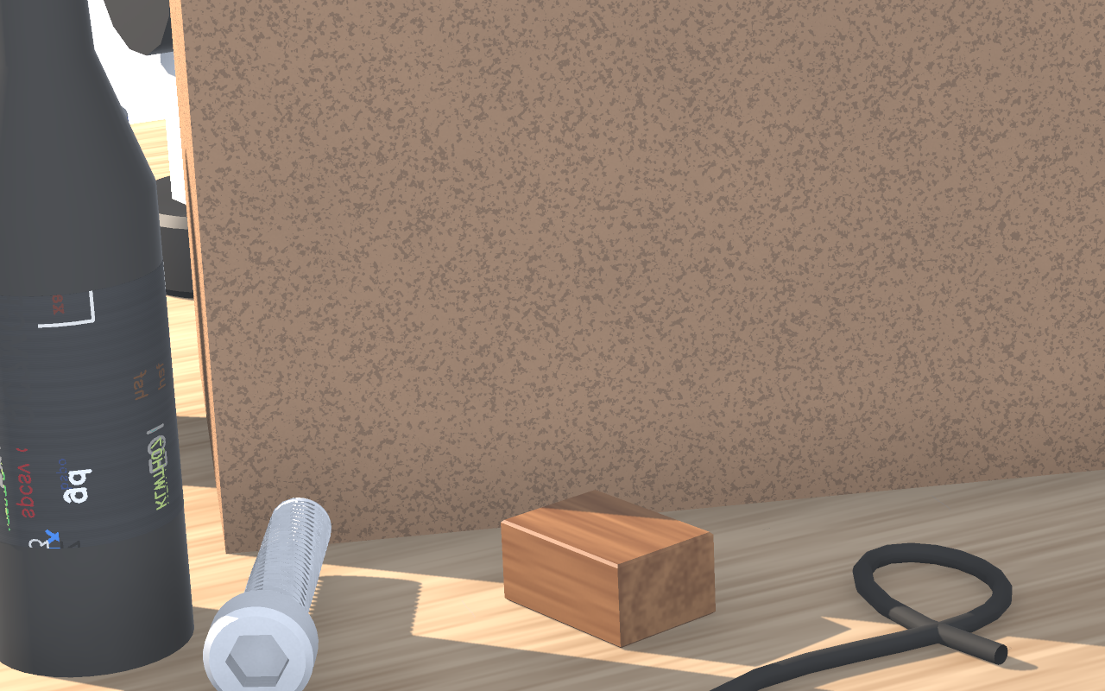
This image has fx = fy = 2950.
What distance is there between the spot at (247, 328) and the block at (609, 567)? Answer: 149 mm or so.
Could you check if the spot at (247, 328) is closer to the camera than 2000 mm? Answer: Yes.
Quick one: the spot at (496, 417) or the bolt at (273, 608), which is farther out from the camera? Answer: The spot at (496, 417) is deeper.
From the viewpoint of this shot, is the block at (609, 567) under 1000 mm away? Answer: Yes.
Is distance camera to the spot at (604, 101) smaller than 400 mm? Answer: No.
